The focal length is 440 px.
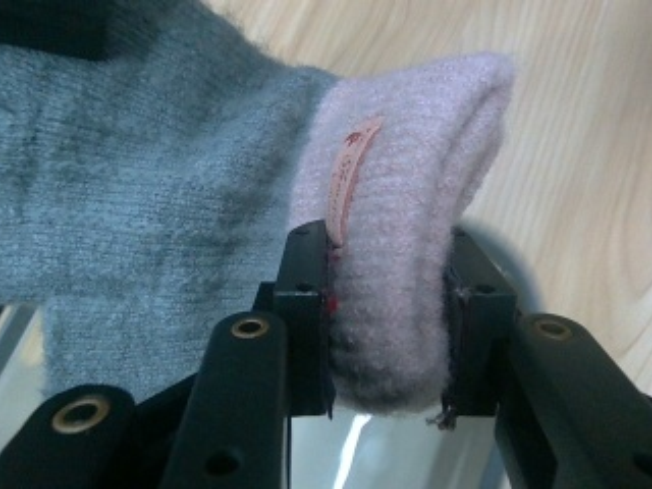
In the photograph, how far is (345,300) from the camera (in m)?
0.093

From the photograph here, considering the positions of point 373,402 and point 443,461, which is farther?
point 443,461

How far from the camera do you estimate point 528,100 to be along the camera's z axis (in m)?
0.247

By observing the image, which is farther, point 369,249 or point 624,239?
point 624,239

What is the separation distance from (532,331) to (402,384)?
2.7 cm

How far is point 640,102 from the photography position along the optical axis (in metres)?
0.218

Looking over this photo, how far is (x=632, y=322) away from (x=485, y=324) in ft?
0.511

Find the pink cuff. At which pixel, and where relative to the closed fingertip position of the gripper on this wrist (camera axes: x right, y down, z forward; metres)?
(412,153), offset (0.007, -0.027, -0.020)

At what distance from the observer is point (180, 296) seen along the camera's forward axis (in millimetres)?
127

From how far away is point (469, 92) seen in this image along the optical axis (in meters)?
0.098

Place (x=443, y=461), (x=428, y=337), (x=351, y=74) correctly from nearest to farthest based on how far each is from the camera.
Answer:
(x=428, y=337), (x=443, y=461), (x=351, y=74)

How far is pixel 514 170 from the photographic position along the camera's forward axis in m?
0.237

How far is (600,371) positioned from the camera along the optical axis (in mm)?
61

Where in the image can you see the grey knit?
[106,174]

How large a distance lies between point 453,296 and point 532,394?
0.078 feet

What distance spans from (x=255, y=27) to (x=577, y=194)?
307 mm

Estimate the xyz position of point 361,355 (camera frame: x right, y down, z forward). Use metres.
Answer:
(0.007, 0.022, 0.089)

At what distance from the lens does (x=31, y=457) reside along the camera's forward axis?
0.050 m

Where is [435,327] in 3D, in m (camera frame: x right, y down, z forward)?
(0.022, 0.016, 0.088)
